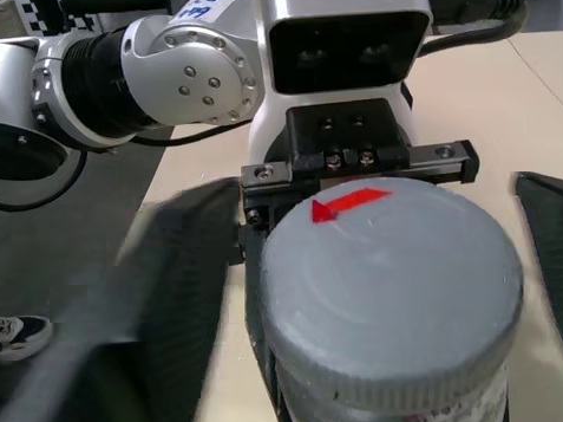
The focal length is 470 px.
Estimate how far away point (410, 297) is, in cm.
6.9
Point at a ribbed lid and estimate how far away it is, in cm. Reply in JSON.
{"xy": [392, 299], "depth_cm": 6.9}
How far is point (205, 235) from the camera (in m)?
0.08
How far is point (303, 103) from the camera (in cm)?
14.6
